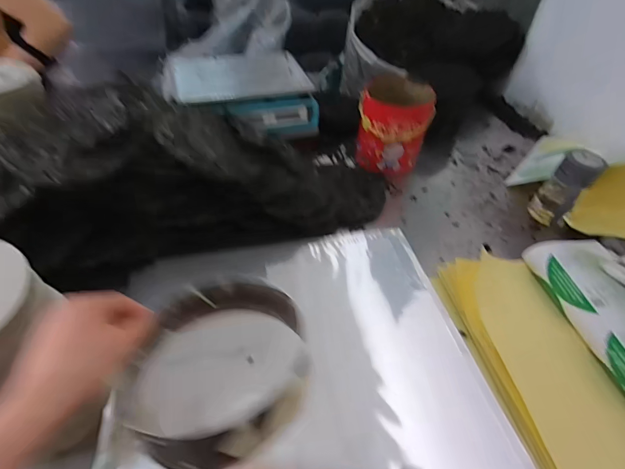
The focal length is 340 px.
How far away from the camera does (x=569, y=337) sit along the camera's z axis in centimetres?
60.2

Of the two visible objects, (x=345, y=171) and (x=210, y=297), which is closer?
(x=210, y=297)

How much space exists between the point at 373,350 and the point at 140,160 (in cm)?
49.1

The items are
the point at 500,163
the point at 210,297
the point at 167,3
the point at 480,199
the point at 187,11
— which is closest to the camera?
the point at 210,297

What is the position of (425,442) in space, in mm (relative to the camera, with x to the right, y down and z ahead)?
(174, 320, 530)

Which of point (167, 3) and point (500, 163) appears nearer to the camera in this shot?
point (500, 163)

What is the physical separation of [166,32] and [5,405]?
2.302 metres

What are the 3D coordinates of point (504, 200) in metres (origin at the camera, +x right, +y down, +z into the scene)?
(0.493, -0.086, 0.882)

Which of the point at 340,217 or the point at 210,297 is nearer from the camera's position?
the point at 210,297

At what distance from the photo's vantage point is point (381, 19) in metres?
1.243

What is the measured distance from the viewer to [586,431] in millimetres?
539

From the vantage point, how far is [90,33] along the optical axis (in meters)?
1.892

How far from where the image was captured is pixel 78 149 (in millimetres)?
477

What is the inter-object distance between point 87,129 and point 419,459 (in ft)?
2.281

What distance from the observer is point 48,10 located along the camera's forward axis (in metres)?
0.899

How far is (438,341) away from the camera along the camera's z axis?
0.578 meters

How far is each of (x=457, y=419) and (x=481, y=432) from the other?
0.035 meters

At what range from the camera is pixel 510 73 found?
1257mm

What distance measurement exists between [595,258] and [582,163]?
9.08 inches

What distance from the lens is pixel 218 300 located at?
0.408m

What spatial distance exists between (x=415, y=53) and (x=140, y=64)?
170.4 cm

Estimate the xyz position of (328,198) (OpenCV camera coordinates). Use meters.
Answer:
(0.033, -0.076, 0.732)

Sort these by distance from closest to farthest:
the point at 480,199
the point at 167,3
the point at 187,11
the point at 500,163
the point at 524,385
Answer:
the point at 524,385, the point at 480,199, the point at 500,163, the point at 167,3, the point at 187,11
